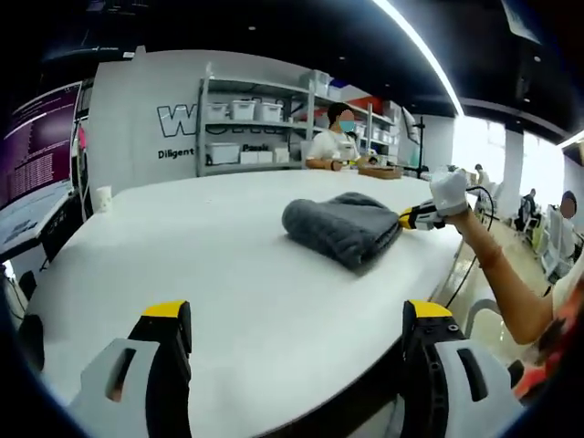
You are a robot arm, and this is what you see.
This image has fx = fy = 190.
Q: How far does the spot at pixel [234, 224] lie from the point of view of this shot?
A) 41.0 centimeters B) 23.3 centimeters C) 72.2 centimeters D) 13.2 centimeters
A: A) 41.0 centimeters
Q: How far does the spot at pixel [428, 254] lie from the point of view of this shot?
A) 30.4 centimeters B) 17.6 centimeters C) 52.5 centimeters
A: A) 30.4 centimeters
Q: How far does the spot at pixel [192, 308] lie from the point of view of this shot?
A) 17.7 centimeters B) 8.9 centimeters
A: A) 17.7 centimeters
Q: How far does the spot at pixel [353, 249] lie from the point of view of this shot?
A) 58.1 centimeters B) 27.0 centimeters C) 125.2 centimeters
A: B) 27.0 centimeters
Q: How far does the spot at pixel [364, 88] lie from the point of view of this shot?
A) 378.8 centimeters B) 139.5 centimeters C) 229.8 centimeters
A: A) 378.8 centimeters
